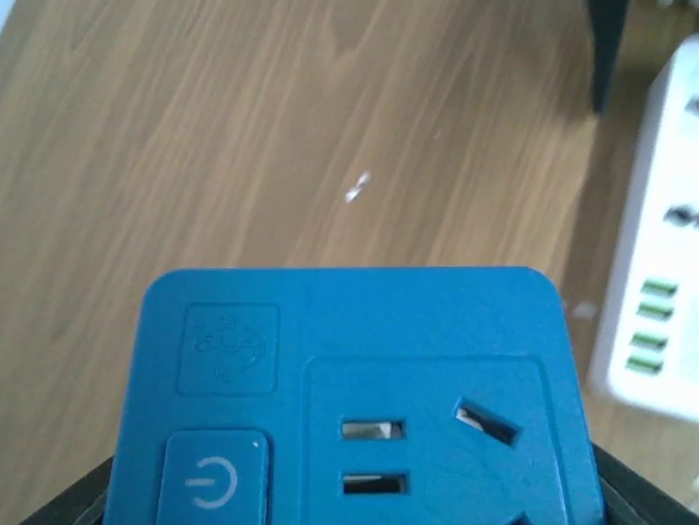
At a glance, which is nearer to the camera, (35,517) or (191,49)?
(35,517)

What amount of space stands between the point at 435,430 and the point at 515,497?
0.012 metres

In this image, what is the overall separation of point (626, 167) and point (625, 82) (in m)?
0.045

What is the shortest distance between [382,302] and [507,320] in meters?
0.017

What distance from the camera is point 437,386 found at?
7.0cm

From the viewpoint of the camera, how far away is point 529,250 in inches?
10.26

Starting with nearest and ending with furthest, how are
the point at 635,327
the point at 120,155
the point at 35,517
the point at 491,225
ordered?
the point at 35,517 → the point at 635,327 → the point at 491,225 → the point at 120,155

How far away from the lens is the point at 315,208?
28.6 centimetres

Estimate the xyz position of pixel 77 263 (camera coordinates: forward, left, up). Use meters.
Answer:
(0.306, 0.151, 0.000)

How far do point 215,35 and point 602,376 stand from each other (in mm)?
272

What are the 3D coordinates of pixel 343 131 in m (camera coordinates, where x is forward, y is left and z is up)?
(0.292, 0.003, 0.069)

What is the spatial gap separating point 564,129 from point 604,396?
128mm

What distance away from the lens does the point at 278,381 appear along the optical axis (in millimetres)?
70

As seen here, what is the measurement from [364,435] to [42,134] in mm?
335

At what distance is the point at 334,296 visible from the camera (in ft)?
0.248

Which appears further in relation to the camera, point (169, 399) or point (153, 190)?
point (153, 190)

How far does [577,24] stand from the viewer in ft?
0.917

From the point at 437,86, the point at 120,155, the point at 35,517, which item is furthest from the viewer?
the point at 120,155

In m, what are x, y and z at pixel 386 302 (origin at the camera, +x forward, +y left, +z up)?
(0.075, -0.005, -0.005)

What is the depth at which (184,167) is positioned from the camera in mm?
305

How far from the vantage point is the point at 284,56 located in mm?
308

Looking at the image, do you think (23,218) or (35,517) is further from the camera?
(23,218)

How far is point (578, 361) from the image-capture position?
24.6cm
